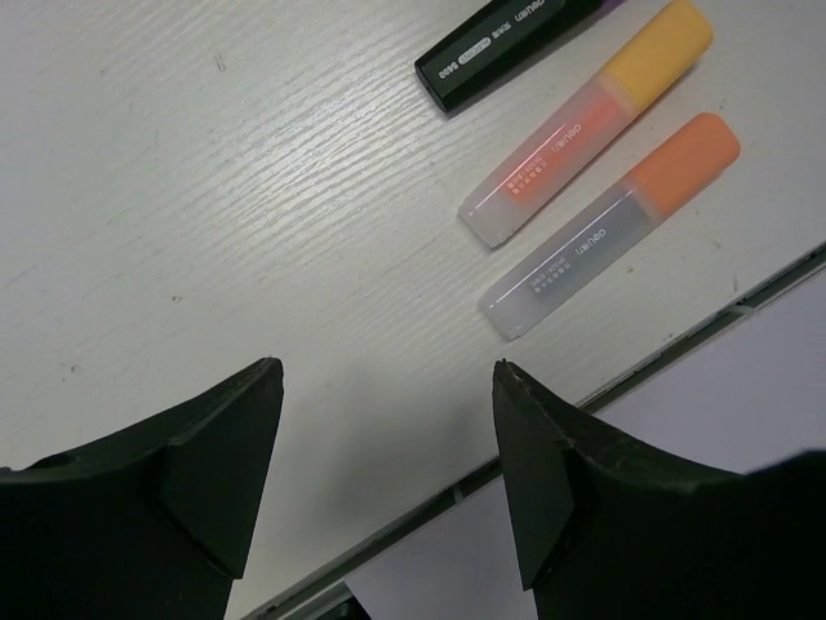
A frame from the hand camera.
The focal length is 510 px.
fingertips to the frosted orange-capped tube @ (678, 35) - 17.0 cm
